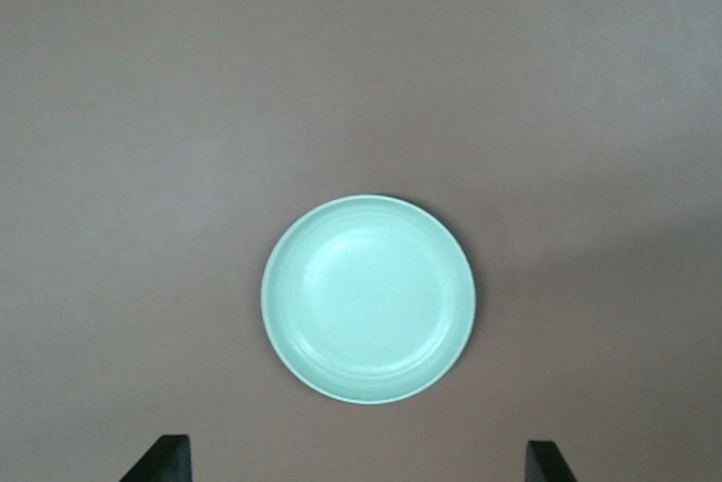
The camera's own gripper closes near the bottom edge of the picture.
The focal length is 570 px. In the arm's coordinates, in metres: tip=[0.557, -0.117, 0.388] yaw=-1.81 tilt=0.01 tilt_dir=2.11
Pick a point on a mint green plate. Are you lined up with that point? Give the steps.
Mint green plate: at (369, 287)
Spot straight below the gripper: (387, 279)
Offset right in the image ≈ -0.018 m
Offset up in the image ≈ -0.006 m
Image right, in the arm's axes = (cos(yaw), sin(yaw)) = (cos(-1.81), sin(-1.81)) = (-0.237, -0.972)
Image up, in the arm's axes = (-sin(yaw), cos(yaw)) = (0.972, -0.237)
Move = offset right · image right + offset up · image up = -0.018 · (-0.237, -0.972) + (-0.006) · (0.972, -0.237) = (-0.002, 0.019) m
New position = tip + move = (0.557, -0.117) + (-0.002, 0.019) = (0.555, -0.098) m
Length of the move = √((-0.002)² + 0.019²) = 0.019 m
Lined up (within 0.02 m)? 0.019 < 0.02, so yes
